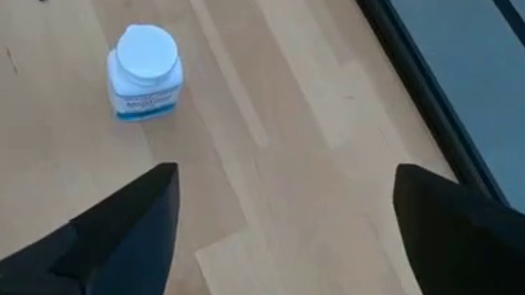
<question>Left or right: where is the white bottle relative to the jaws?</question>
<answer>left</answer>
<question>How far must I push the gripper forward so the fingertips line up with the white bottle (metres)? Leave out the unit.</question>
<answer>0.196</answer>
